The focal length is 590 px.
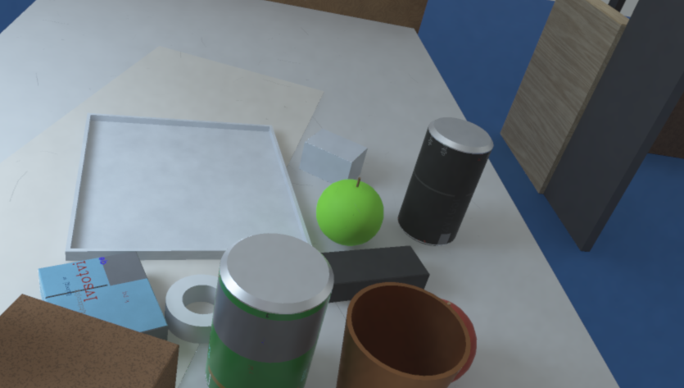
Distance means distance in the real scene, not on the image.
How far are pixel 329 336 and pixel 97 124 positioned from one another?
1.234ft

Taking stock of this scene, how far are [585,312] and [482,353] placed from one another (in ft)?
4.273

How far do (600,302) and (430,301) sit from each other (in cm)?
150.8

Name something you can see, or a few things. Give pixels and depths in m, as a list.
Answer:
- box (373, 269): 0.531 m
- tray (178, 189): 0.598 m
- can (267, 314): 0.350 m

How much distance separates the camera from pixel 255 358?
372 mm

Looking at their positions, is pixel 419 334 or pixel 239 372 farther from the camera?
pixel 419 334

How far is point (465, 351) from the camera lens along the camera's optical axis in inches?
14.25

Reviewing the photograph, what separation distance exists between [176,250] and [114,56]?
1.420 feet

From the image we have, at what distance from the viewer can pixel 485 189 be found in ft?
2.440

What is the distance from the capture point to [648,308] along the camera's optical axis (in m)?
1.741

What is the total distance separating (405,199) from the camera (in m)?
0.621

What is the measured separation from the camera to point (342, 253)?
53.9cm

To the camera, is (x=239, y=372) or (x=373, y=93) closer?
(x=239, y=372)

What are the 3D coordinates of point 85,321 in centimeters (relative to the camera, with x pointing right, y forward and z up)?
(-15.2, 34.8, -7.6)

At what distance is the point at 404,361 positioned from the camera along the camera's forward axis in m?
0.423

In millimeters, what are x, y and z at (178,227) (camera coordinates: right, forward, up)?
(-153, 549, -31)

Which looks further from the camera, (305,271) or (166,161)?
(166,161)

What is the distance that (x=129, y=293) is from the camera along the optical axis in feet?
1.447
